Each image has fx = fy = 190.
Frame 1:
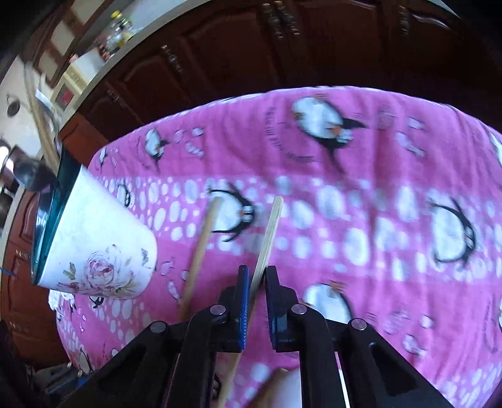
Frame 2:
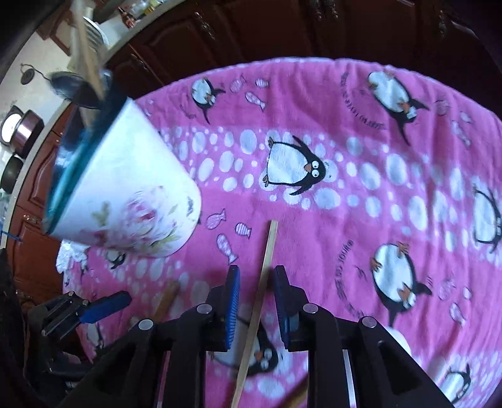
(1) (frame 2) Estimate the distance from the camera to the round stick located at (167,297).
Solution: 14.9cm
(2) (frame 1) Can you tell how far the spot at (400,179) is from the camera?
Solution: 10.5cm
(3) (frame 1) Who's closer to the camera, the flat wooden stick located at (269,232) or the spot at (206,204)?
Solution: the flat wooden stick located at (269,232)
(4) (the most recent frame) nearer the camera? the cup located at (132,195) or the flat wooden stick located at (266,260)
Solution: the cup
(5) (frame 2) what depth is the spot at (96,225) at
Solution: 8.6cm
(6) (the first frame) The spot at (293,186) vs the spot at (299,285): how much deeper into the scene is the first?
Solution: 2.3cm
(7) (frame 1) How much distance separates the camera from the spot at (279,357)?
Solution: 10.4cm
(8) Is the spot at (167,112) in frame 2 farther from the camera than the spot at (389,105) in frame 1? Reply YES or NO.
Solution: YES
